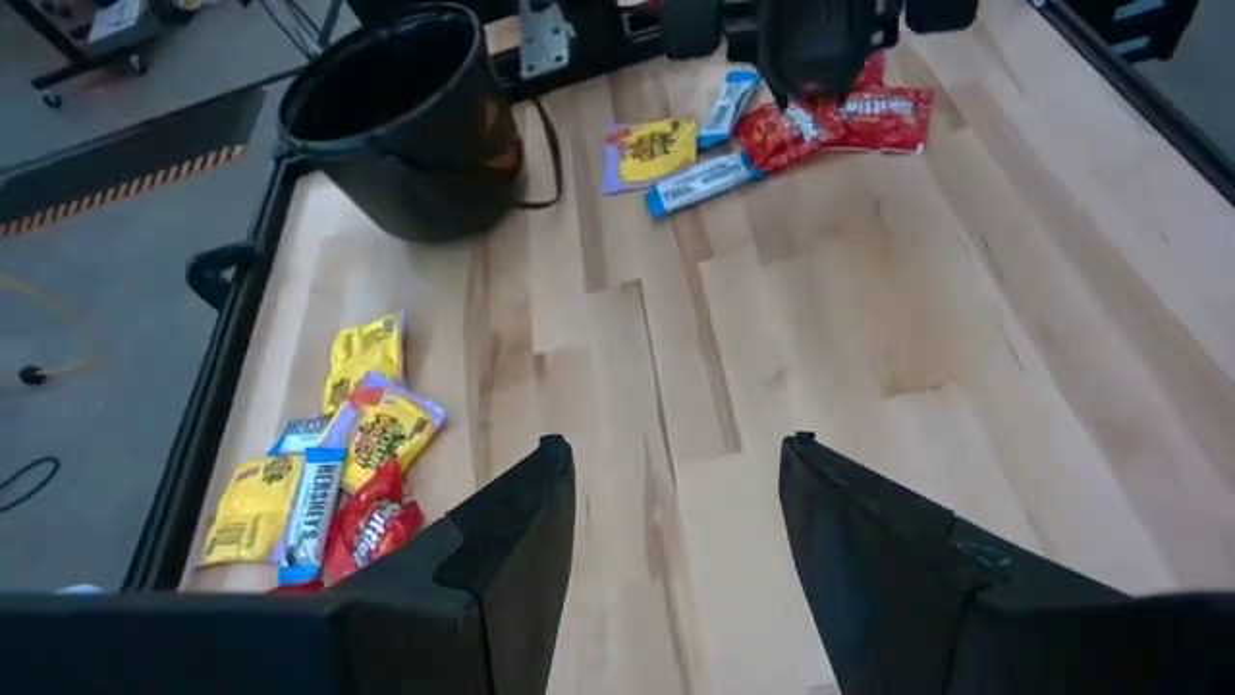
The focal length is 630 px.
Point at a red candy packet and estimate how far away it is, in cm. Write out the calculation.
Pixel: (379, 520)
Opposite edges: (324, 573), (402, 495)
Size in the image = sqrt((402 - 324)**2 + (573 - 495)**2) = 110 px
Physical size ~ 6.8 cm
Depth = focal length * physical size / size in the image = 630 * 6.8 / 110 = 38.9 cm
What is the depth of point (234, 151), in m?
2.54
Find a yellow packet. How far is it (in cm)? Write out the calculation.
Pixel: (259, 495)
Opposite edges: (238, 560), (268, 456)
Size in the image = sqrt((268 - 238)**2 + (560 - 456)**2) = 108 px
Physical size ~ 7.5 cm
Depth = focal length * physical size / size in the image = 630 * 7.5 / 108 = 43.8 cm
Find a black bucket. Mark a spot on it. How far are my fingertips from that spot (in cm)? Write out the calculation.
Where the fingertips would meet: pixel (681, 462), depth ~ 11.0 cm
Black bucket: pixel (448, 147), depth ~ 46.4 cm
Forward = object depth - fingertip depth = 46.4 - 11.0 = 35.4 cm
Right of the fingertips ~ -14.0 cm
Down from the fingertips ~ -17.2 cm
Distance = sqrt(forward**2 + right**2 + down**2) = sqrt(35.4**2 + (-14.0)**2 + (-17.2)**2) = 41.8 cm
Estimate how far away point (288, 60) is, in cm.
287.5
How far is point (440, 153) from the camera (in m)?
0.46
